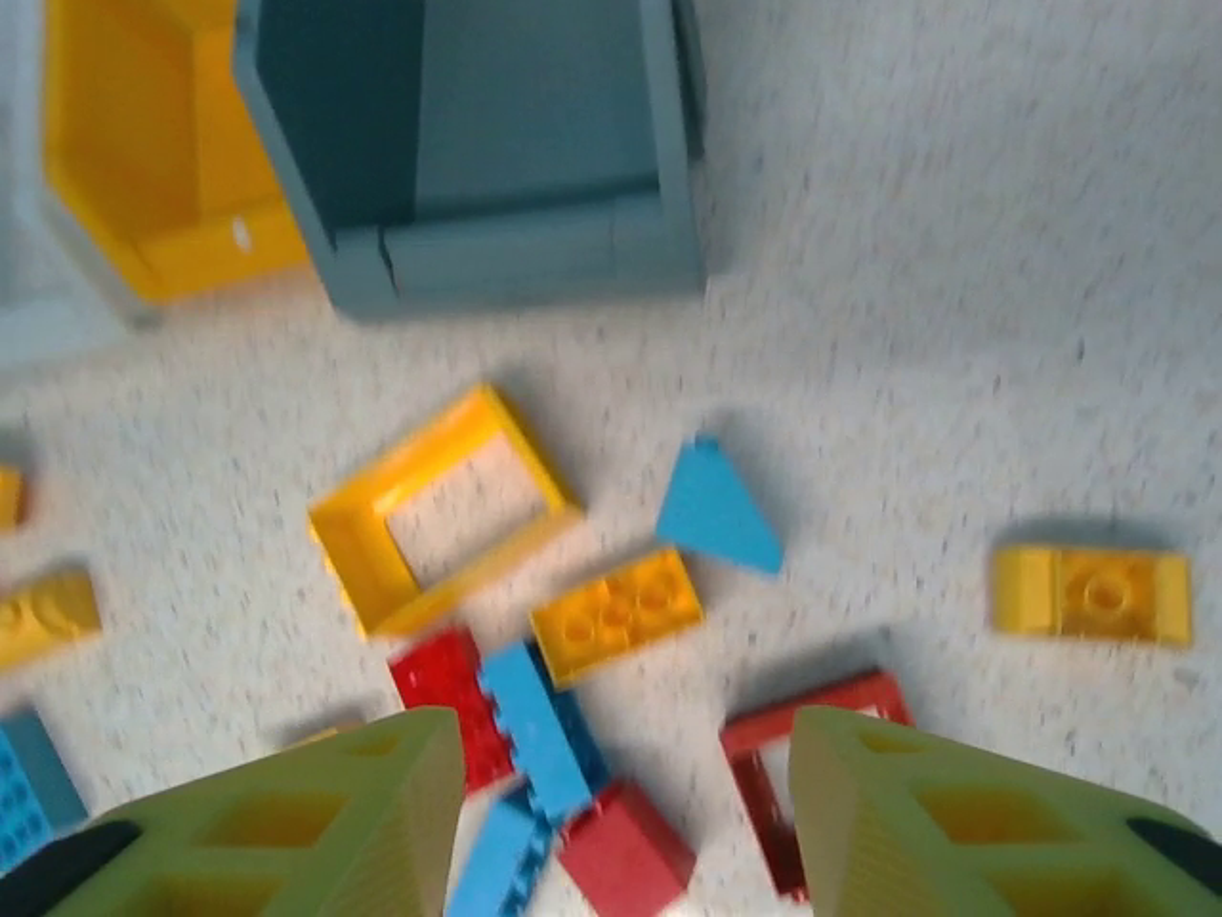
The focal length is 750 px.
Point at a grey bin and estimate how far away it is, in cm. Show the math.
Pixel: (497, 258)
Edge pixels: (272, 161), (688, 152)
Size in pixels = √((688 − 272)² + (161 − 152)²) = 416 px
True size ≈ 15.1 cm
Distance from the camera = focal length × true size ÷ size in pixels = 750 × 15.1 ÷ 416 = 27.2 cm
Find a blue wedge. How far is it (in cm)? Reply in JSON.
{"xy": [718, 511], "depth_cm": 27.5}
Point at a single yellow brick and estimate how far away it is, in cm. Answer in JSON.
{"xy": [1089, 593], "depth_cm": 25.4}
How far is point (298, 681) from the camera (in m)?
0.335
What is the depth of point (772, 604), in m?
0.296
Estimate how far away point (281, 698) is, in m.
0.335
